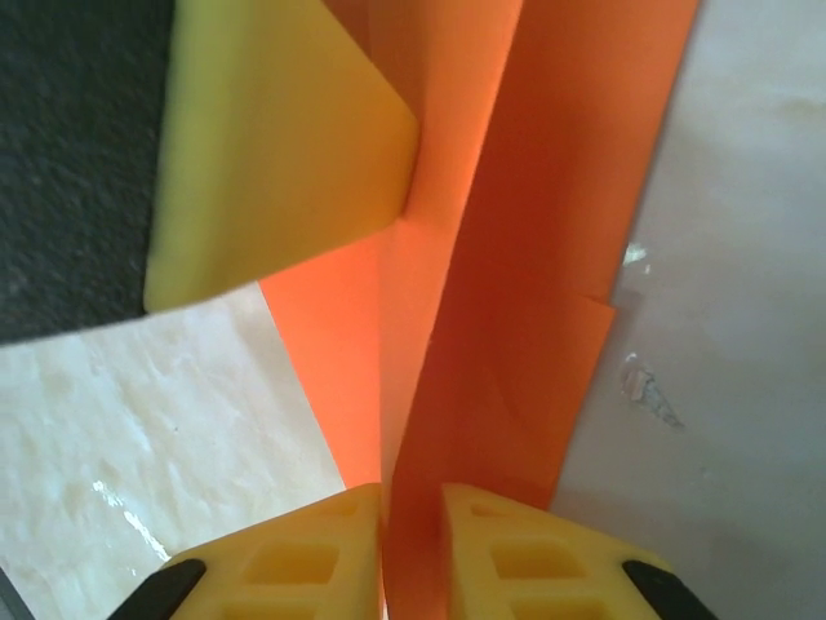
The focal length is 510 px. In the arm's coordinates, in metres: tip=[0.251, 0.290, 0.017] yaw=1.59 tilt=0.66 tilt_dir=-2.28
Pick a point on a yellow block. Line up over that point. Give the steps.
Yellow block: pixel (288, 145)
Going straight down, the gripper lands at: (417, 507)
Error right in the image: about 0.009 m (measured in the arm's xy plane; from this camera angle, the point appears left of the landing spot)
Error up in the image: about 0.054 m
Image right, in the arm's axes = (cos(yaw), sin(yaw)) = (cos(1.59), sin(1.59)) = (-0.019, 1.000)
Image up, in the arm's axes = (-sin(yaw), cos(yaw)) = (-1.000, -0.019)
Move = error right * image right + error up * image up = 0.009 * (-0.019, 1.000) + 0.054 * (-1.000, -0.019) = (-0.054, 0.008) m
Goal = tip + move = (0.251, 0.290) + (-0.054, 0.008) = (0.197, 0.298) m
Distance to move = sqrt((-0.054)^2 + 0.008^2) = 0.055 m
Lined up before moving (within 0.02 m)? 0.055 >= 0.02, so no
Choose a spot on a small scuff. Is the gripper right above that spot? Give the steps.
Small scuff: pixel (640, 388)
Going straight down, the gripper lands at: (417, 507)
Error right in the image: about 0.036 m
Error up in the image: about 0.024 m
Image right, in the arm's axes = (cos(yaw), sin(yaw)) = (cos(1.59), sin(1.59)) = (-0.019, 1.000)
Image up, in the arm's axes = (-sin(yaw), cos(yaw)) = (-1.000, -0.019)
Move = error right * image right + error up * image up = 0.036 * (-0.019, 1.000) + 0.024 * (-1.000, -0.019) = (-0.025, 0.036) m
Goal = tip + move = (0.251, 0.290) + (-0.025, 0.036) = (0.226, 0.326) m
Distance to move = sqrt((-0.025)^2 + 0.036^2) = 0.044 m
Lined up (within 0.02 m)? 0.044 >= 0.02, so no
